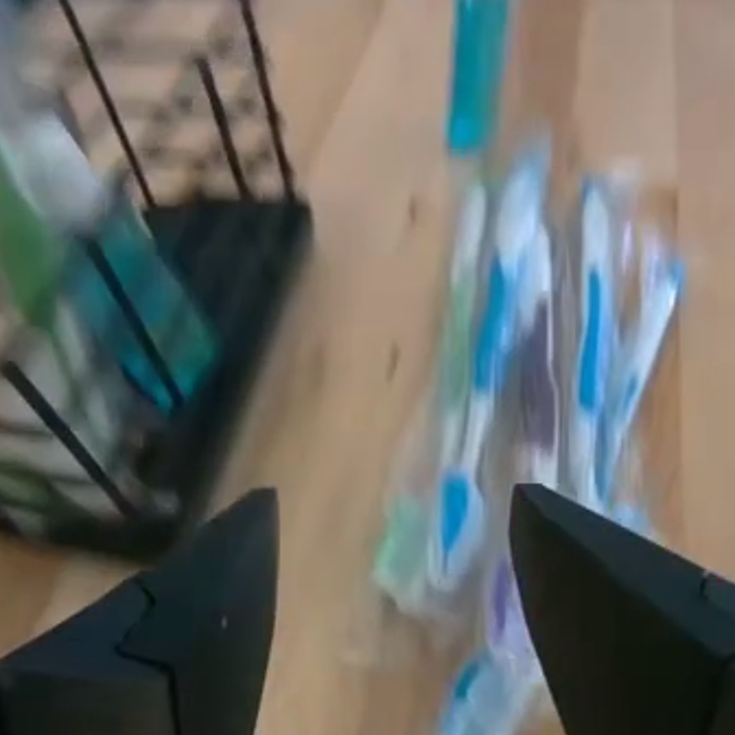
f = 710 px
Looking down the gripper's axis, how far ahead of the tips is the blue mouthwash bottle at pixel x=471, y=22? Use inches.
Around 8.0 in
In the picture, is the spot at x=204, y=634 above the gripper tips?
No
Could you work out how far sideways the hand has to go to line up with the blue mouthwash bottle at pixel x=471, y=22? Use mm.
Right: 40 mm
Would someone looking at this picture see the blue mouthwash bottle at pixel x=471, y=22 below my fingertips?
No
